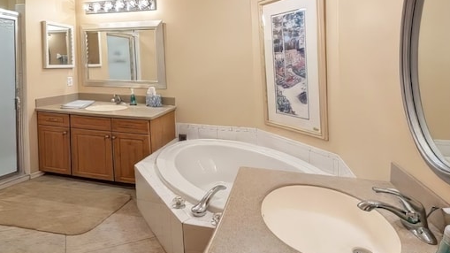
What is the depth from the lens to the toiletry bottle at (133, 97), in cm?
363.3
